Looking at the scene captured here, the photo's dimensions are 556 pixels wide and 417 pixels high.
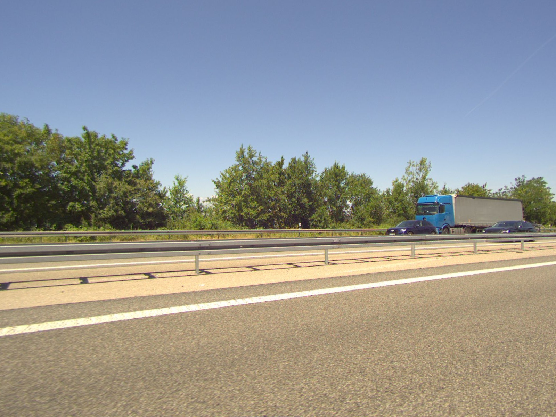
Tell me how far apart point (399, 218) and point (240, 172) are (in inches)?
861

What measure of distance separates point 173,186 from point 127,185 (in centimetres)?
746

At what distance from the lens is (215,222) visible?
30.5m

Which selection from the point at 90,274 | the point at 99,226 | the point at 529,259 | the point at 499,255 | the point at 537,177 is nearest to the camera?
the point at 90,274

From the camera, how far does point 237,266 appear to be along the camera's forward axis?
8.63 metres

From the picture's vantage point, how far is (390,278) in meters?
7.55

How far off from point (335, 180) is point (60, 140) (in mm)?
28500

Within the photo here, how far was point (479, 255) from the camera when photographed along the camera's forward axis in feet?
40.0

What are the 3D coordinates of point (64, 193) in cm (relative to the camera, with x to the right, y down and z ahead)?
(-1686, -116, 2639)

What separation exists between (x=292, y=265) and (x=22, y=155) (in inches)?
910

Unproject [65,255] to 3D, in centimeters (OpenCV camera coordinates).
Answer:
(-406, 87, 639)

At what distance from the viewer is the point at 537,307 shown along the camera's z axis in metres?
5.71

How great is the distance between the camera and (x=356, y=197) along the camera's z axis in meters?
42.4

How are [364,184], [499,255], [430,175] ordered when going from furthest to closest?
[430,175]
[364,184]
[499,255]

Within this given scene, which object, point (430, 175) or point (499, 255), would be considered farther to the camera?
point (430, 175)

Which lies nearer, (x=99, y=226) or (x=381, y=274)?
(x=381, y=274)

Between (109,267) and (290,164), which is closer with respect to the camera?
(109,267)

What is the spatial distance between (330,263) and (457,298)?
3887mm

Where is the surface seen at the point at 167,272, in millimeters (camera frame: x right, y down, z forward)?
(-2498, 1378, 7602)

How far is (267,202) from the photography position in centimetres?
3747

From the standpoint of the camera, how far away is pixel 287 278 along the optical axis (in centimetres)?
716

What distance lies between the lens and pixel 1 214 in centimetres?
2239

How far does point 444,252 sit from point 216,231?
20246mm
